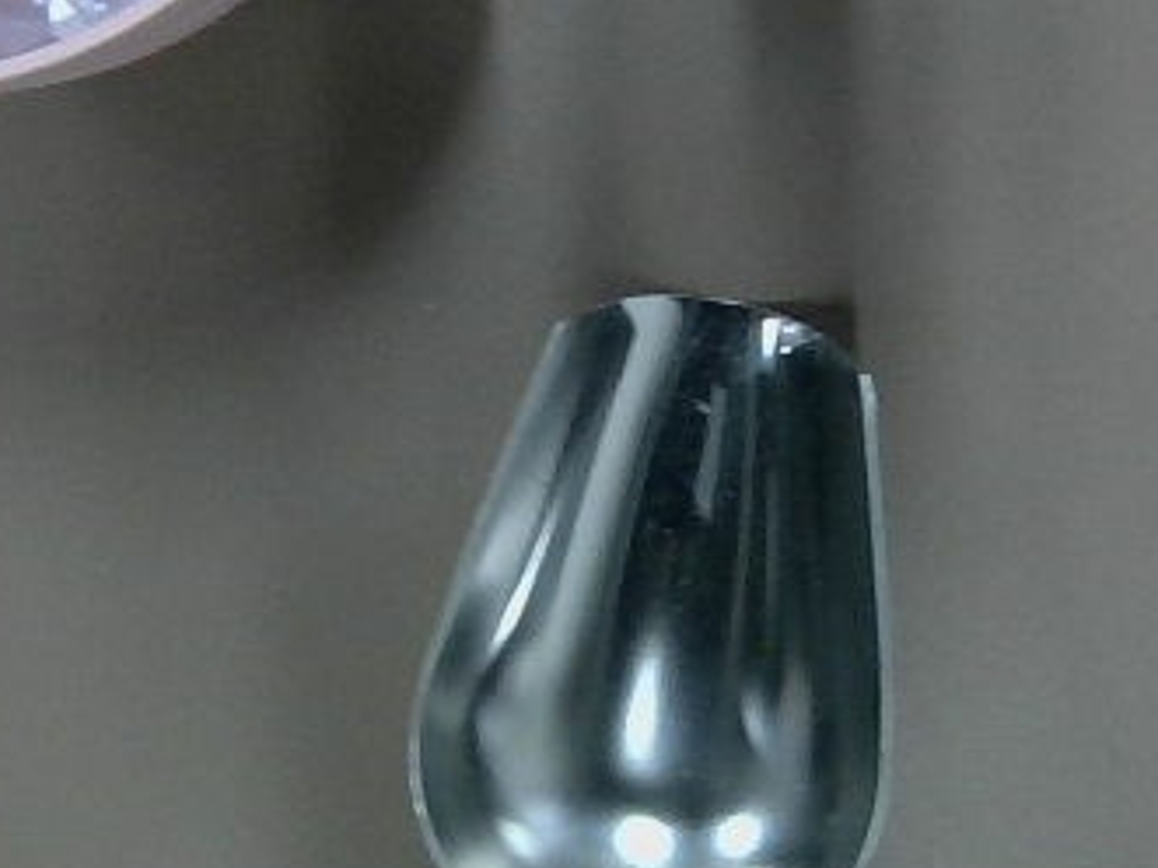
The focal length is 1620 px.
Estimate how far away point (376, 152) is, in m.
0.382
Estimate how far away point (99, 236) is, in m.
0.388
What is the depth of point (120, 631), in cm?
38.6
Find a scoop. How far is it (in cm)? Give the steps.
Location: (652, 705)
Endpoints: (411, 761), (883, 761)
Apparent size = 883 - 411 = 472 px
True size ~ 10.1 cm
Distance = focal length * true size / apparent size = 1620 * 10.1 / 472 = 34.7 cm
